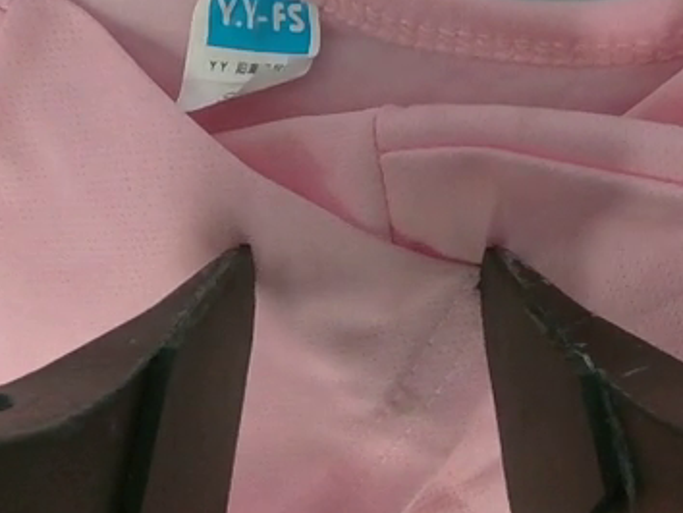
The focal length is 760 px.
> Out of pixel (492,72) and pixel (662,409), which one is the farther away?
pixel (492,72)
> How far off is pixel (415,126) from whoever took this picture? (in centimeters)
Its depth is about 13.8 centimetres.
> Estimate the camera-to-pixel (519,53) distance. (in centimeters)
It's roughly 13.6 centimetres from the lens.
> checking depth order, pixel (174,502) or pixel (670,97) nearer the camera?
Pixel (174,502).
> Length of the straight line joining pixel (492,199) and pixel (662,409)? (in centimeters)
Best guess: 7.3 centimetres.
